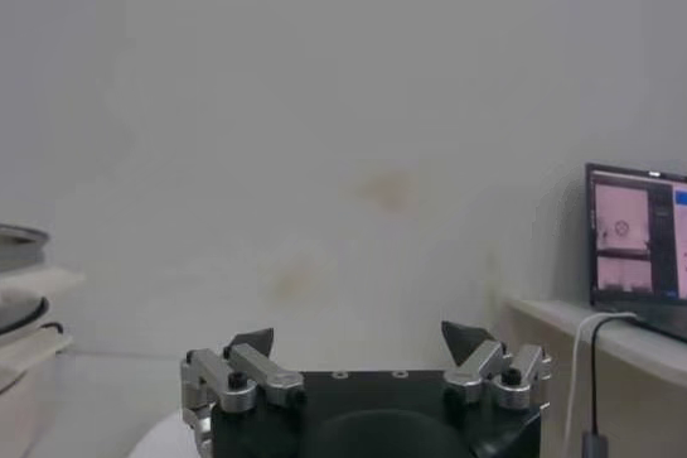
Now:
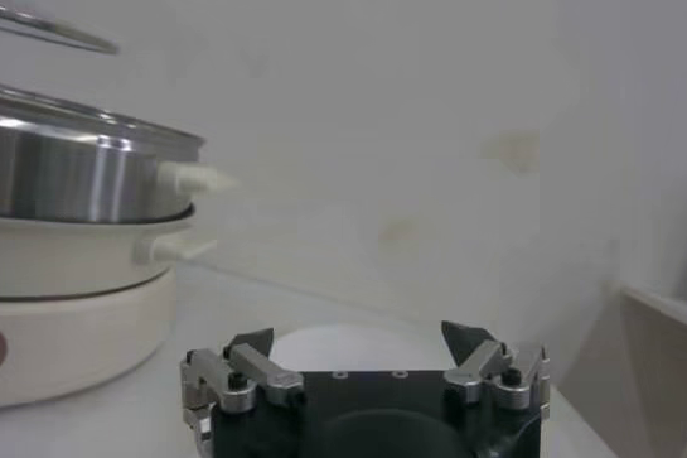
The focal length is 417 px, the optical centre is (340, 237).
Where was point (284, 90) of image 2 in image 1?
[154, 164]
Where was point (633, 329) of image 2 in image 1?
[521, 335]
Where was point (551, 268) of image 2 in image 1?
[438, 292]
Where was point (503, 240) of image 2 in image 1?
[390, 274]
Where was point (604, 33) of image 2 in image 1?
[441, 78]
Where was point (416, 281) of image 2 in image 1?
[316, 328]
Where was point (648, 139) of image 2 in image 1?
[498, 164]
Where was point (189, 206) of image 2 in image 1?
[40, 305]
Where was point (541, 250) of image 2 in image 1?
[426, 277]
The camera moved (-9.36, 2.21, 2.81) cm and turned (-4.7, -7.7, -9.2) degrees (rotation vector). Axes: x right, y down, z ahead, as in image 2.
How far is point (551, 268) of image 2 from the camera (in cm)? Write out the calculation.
Match in image 1: (438, 292)
Lens distortion: small
With the camera's turn undone = (438, 292) rotated by (4.7, 7.7, 9.2) degrees = (490, 279)
Shift in x = 490 - 551 = -61 px
Pixels from centre = 490 - 340 = 150 px
Depth = (focal length · move right - pixels from centre · move ahead) / shift = (417 · (-9.36) - 150 · 2.81) / (-61) = (-3903.12 - 421.5) / (-61) = -4324.62 / (-61) = 70.9 cm
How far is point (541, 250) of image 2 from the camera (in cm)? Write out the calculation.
Match in image 1: (426, 277)
Lens distortion: small
With the camera's turn undone = (426, 277) rotated by (4.7, 7.7, 9.2) degrees = (480, 262)
Shift in x = 480 - 541 = -61 px
Pixels from centre = 480 - 340 = 140 px
Depth = (focal length · move right - pixels from centre · move ahead) / shift = (417 · (-9.36) - 140 · 2.81) / (-61) = (-3903.12 - 393.4) / (-61) = -4296.52 / (-61) = 70.4 cm
